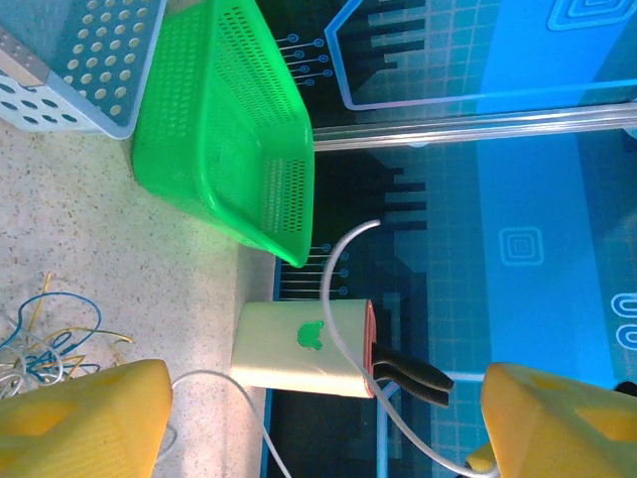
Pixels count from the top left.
**Question:** Of the spot at pixel <528, 324> and the spot at pixel <271, 14>, which lies nearer to the camera? Tell me briefly.
**Answer:** Looks like the spot at pixel <271, 14>.

**Question:** Camera distance of the spot at pixel <190, 327>, in metres? Tell me briefly.
**Answer:** About 0.480 meters.

**Question:** Is the gap between the camera and the spot at pixel <163, 219> smaller than 0.3 meters? (yes/no)
**Answer:** No.

**Question:** Compute the norm of the vector from the spot at pixel <190, 327> to the spot at pixel <163, 219>. (Unit: metres) Tell me briefly.
**Answer:** roughly 0.139 meters

